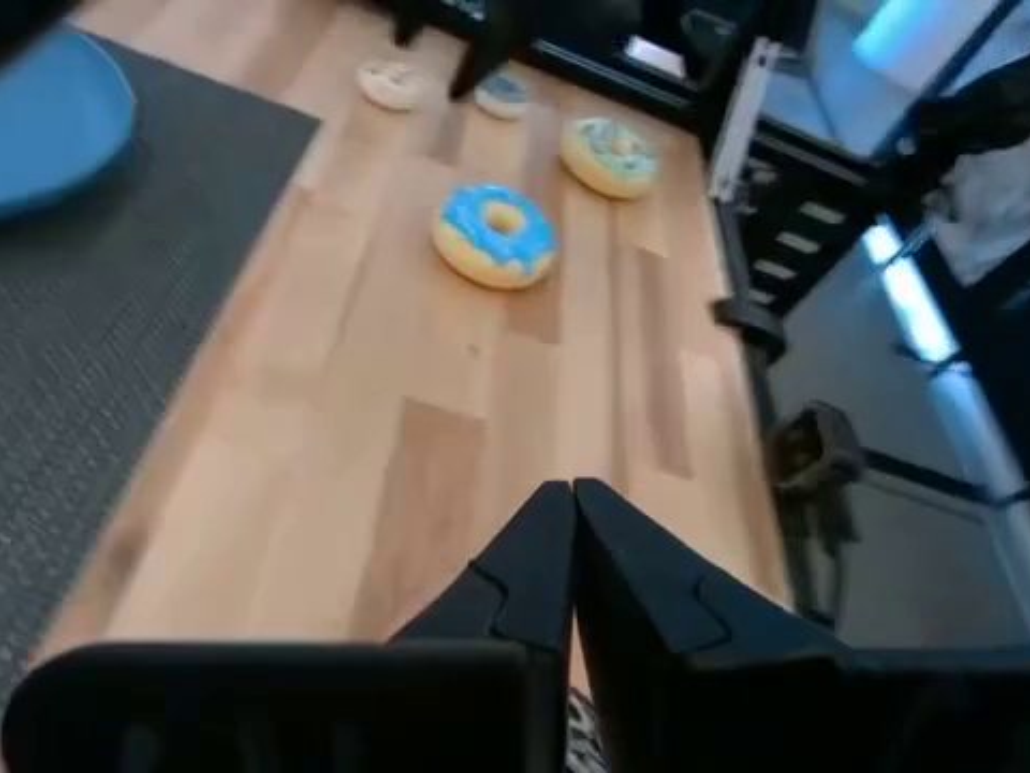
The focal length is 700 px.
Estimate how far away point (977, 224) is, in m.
2.36
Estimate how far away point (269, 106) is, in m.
0.49
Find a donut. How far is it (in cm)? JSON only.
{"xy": [492, 228], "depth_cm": 46.3}
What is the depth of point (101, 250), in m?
0.36
